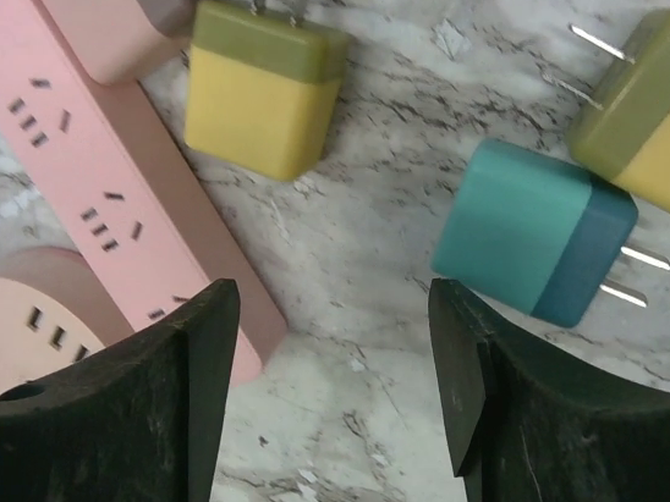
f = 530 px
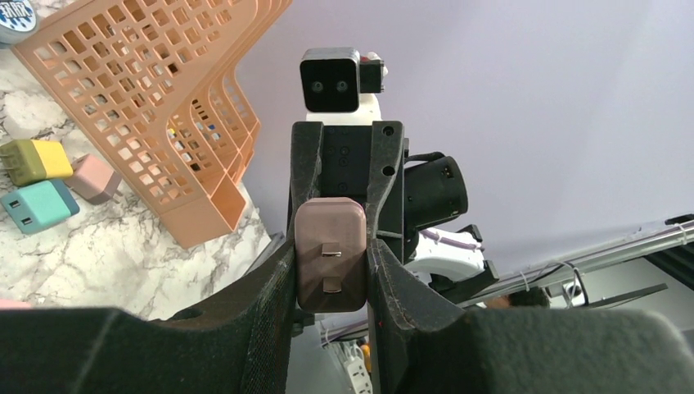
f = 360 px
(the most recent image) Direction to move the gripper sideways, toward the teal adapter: left.
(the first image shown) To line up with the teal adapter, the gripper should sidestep right.
